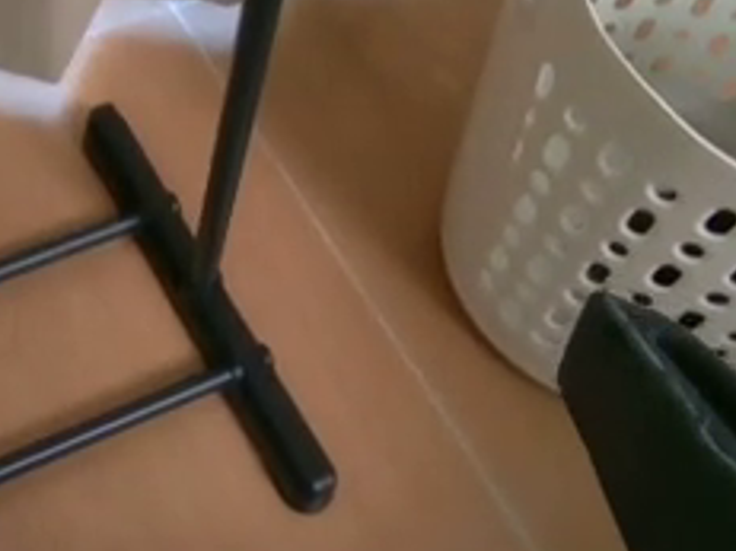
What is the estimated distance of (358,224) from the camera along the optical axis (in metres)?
0.98

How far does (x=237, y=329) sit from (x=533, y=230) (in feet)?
0.77

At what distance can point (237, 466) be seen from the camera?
2.680 feet

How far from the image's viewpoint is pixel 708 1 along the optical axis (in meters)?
0.98

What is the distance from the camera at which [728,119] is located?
105.7cm

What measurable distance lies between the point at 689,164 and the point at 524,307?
8.79 inches

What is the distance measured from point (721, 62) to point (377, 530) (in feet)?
1.71

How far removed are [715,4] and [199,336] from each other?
51.3 cm

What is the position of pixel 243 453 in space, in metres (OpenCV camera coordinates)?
(-0.098, 0.141, 0.823)

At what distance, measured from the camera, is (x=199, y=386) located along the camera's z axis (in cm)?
81.4

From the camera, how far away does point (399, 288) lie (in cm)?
94.7

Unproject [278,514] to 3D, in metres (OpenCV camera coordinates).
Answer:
(-0.069, 0.184, 0.804)

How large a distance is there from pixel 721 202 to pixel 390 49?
20.79 inches

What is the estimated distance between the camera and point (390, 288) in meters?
0.94

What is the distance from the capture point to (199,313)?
2.808 feet

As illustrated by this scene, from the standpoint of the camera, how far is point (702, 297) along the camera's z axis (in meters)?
0.73

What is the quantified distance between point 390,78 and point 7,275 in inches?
17.53

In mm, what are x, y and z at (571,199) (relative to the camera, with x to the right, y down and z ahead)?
(126, -48, 740)
